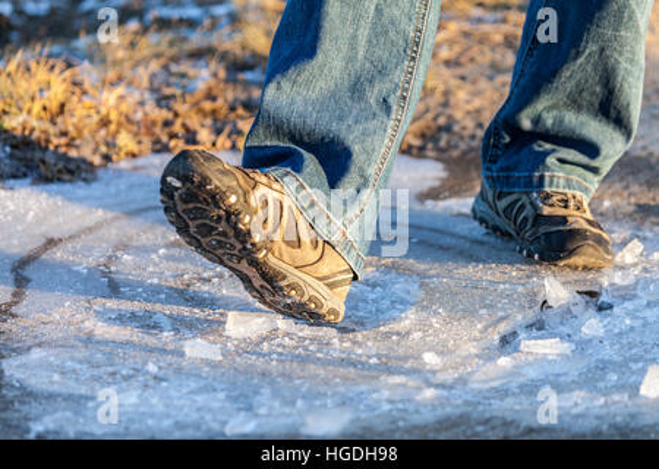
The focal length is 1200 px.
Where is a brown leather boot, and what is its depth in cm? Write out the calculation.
Location: (255, 235)
Endpoints: (169, 163), (343, 309)
Span in pixels = sqrt((343 - 169)^2 + (309 - 163)^2) = 227 px
Physical span: about 26.6 cm
Depth = focal length * physical span / span in pixels = 1200 * 26.6 / 227 = 140.6 cm
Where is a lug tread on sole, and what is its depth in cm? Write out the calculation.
Location: (233, 239)
Endpoints: (166, 169), (312, 321)
Span in pixels = sqrt((312 - 166)^2 + (321 - 169)^2) = 211 px
Physical span: about 24.3 cm
Depth = focal length * physical span / span in pixels = 1200 * 24.3 / 211 = 138.2 cm
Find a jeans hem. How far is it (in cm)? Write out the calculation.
Location: (538, 182)
Endpoints: (483, 179), (595, 188)
Span in pixels = sqrt((595 - 483)^2 + (188 - 179)^2) = 112 px
Physical span: about 16.8 cm
Depth = focal length * physical span / span in pixels = 1200 * 16.8 / 112 = 180.0 cm
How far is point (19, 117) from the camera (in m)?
2.411
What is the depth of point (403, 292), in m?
1.660
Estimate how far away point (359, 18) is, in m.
1.483
